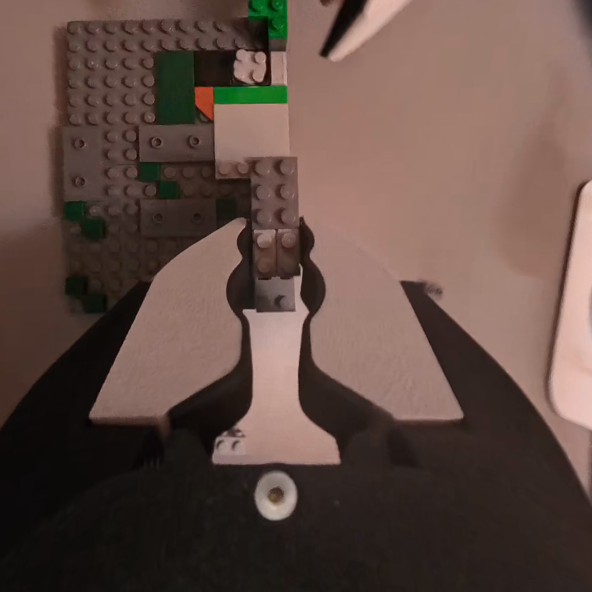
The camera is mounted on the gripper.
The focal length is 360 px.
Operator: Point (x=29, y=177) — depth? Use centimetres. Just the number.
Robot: 14.5
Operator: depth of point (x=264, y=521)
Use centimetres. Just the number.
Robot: 5.2
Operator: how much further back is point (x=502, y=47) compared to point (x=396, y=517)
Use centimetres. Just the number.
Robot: 23.9
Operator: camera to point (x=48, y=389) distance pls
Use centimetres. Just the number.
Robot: 6.8
